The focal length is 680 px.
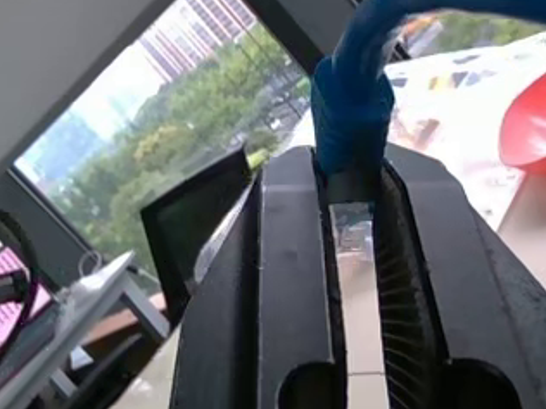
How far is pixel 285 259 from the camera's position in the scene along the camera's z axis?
71 mm

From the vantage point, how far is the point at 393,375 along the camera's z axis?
0.076 meters

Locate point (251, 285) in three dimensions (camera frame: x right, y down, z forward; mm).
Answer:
(-2, 8, 71)

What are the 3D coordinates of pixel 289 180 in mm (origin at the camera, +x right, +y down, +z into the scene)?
(2, -3, 85)

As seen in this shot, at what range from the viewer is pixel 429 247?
2.84 inches

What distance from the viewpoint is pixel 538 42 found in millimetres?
604

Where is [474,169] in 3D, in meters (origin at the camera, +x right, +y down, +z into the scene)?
(0.163, -0.028, 0.549)

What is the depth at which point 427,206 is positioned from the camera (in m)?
0.078

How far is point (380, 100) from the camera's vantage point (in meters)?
0.083

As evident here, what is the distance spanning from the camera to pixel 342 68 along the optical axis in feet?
0.257

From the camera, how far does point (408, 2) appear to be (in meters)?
0.062

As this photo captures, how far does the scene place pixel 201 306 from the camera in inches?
2.74

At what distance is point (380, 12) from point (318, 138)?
0.027m
